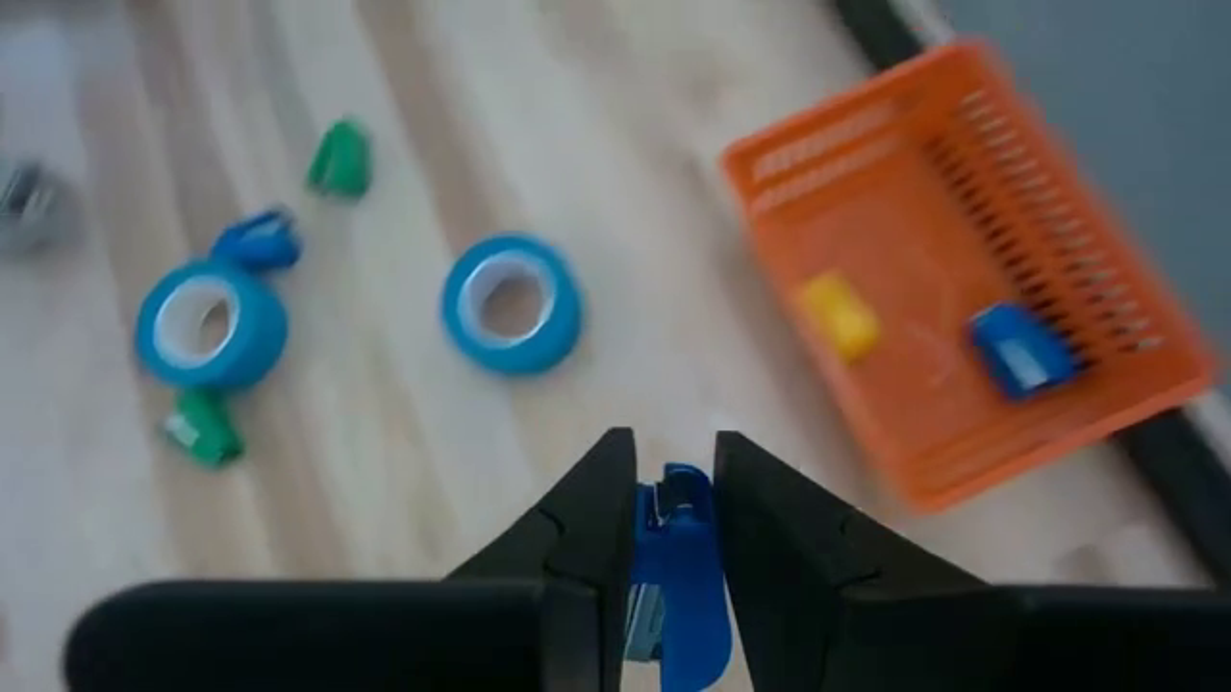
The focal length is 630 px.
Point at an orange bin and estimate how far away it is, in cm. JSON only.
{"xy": [972, 416], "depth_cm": 26.0}
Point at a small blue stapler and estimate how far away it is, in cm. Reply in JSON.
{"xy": [672, 564], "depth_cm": 9.6}
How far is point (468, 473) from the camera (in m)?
0.285
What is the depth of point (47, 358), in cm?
32.7
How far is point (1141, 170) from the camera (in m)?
0.289
